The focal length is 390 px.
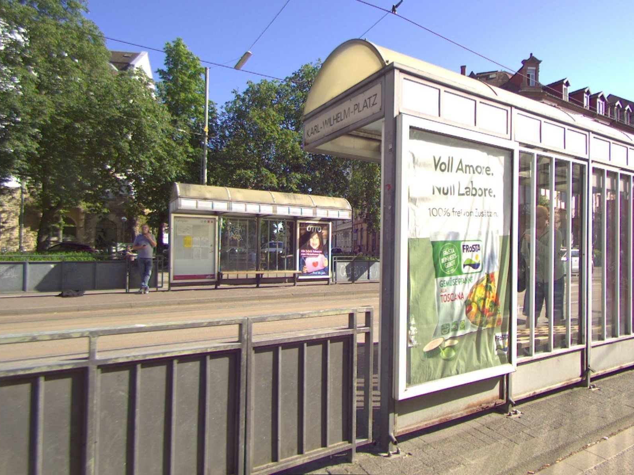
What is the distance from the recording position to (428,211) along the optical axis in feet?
9.17

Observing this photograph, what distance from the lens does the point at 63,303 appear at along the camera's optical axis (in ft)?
27.6

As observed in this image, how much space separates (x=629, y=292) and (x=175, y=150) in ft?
64.6

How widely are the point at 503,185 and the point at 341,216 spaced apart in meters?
9.24

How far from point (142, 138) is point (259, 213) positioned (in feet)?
28.4

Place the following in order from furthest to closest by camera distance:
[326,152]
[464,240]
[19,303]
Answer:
[19,303] → [326,152] → [464,240]

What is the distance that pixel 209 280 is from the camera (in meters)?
11.7

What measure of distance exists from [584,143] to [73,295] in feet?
34.1

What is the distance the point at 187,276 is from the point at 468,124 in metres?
9.81

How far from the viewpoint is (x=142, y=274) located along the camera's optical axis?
10476mm

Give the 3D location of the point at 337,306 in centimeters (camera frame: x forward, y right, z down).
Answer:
(946, 50, 161)

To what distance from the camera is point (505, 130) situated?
3253 mm

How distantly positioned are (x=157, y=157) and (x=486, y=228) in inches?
755

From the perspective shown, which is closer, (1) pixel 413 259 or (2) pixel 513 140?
(1) pixel 413 259

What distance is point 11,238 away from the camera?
31972mm

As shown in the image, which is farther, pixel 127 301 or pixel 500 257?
pixel 127 301

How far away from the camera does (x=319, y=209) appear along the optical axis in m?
12.0

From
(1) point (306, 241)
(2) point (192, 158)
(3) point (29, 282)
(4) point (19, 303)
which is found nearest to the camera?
(4) point (19, 303)

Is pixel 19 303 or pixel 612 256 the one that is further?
pixel 19 303

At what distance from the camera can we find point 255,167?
79.6ft

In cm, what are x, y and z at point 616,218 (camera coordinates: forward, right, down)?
(443, 352, -21)

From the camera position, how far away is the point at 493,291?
312cm

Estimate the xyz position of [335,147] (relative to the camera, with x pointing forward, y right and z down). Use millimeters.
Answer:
(3995, 188, -884)
